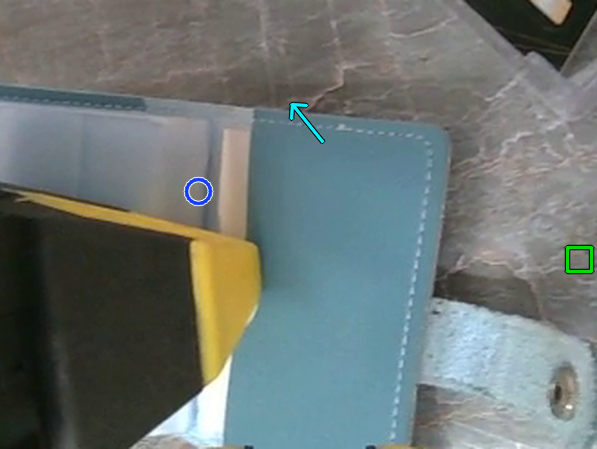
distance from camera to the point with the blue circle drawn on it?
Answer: 19.7 cm
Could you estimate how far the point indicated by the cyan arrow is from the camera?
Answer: 19.6 cm
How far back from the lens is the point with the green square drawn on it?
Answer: 16.7 cm
